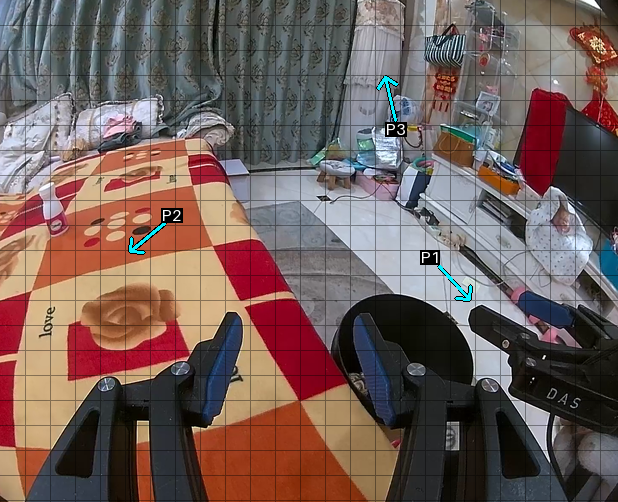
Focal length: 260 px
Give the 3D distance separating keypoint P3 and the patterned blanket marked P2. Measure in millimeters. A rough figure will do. Approx. 2330 millimeters
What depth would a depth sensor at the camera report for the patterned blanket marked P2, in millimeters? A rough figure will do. Approx. 350 millimeters
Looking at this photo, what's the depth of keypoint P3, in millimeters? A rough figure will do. Approx. 1846 millimeters
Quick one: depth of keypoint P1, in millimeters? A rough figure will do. Approx. 1119 millimeters
